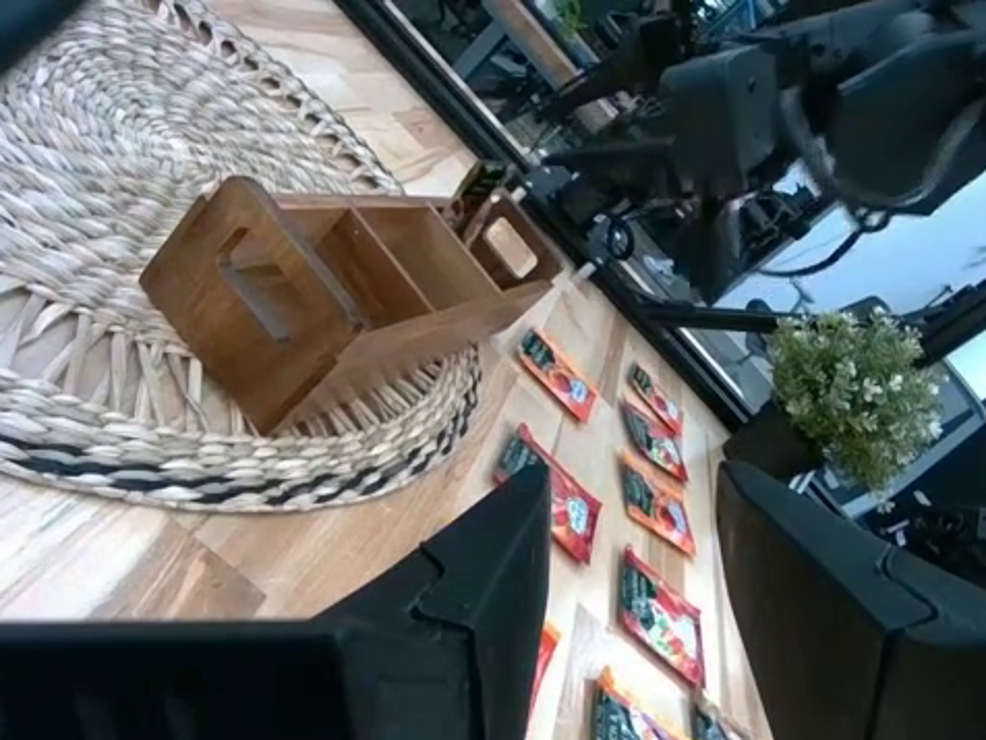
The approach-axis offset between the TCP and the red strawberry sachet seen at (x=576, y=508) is 0.260 metres.
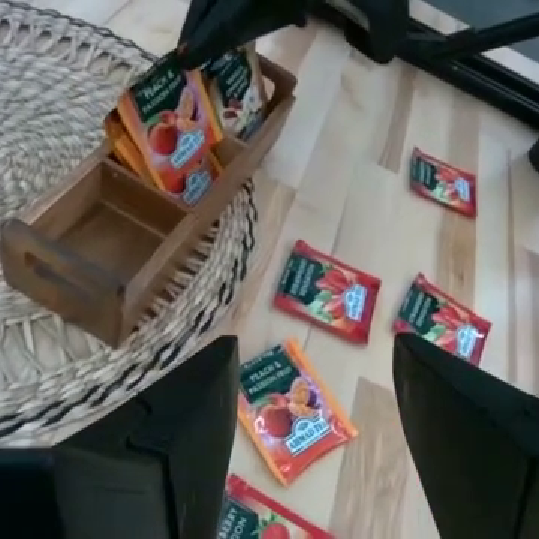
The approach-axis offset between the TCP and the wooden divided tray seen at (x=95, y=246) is 0.202 metres.
